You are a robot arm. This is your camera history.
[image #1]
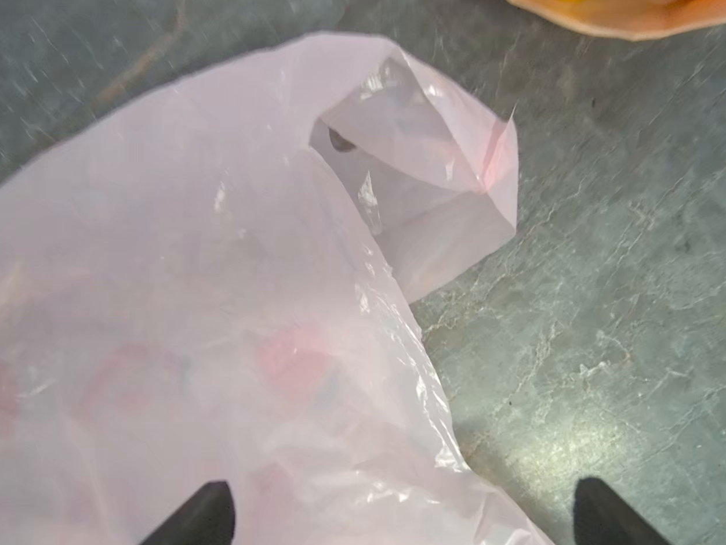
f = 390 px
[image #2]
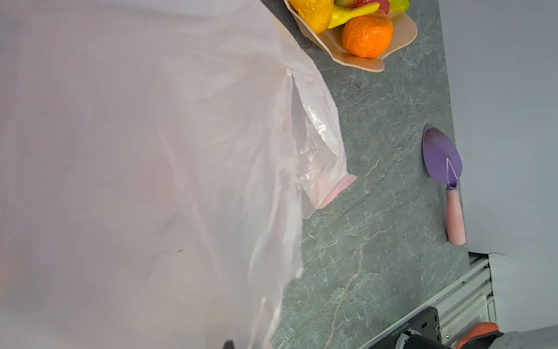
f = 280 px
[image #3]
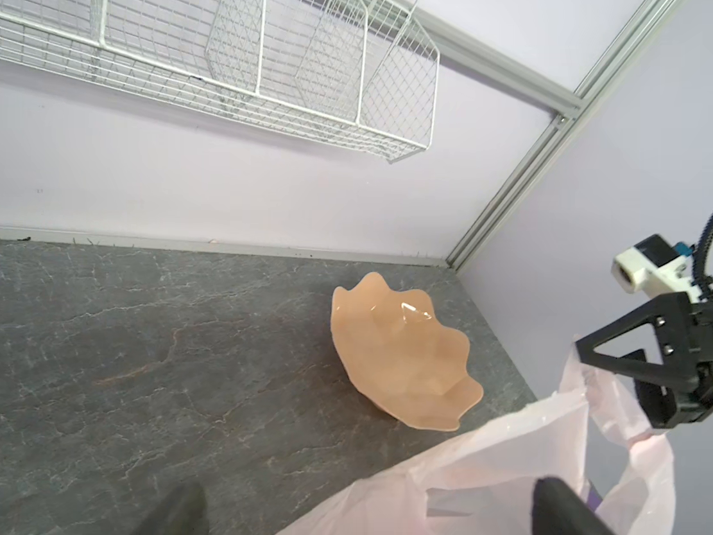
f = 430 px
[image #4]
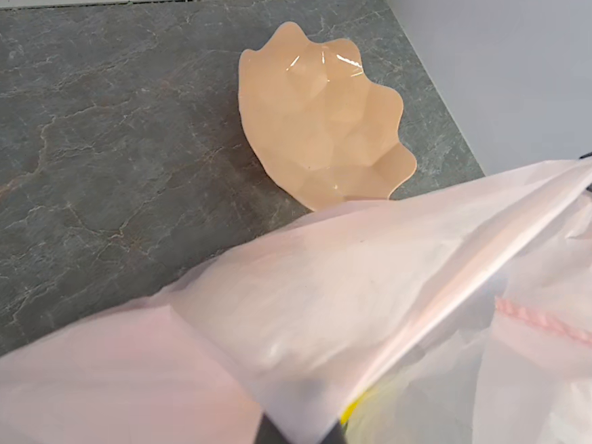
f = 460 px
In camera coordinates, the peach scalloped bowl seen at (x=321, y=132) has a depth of 598 millimeters.
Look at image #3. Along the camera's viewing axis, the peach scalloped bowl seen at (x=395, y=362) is 671 millimeters out.
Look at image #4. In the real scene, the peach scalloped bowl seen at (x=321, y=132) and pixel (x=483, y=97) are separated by 333 millimeters, point to point.
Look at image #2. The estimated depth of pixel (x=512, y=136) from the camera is 599 millimeters.
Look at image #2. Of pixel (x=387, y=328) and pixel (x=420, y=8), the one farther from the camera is pixel (x=420, y=8).
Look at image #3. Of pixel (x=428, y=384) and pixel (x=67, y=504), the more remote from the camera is pixel (x=428, y=384).
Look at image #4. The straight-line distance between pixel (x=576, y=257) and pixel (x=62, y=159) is 422 millimeters.
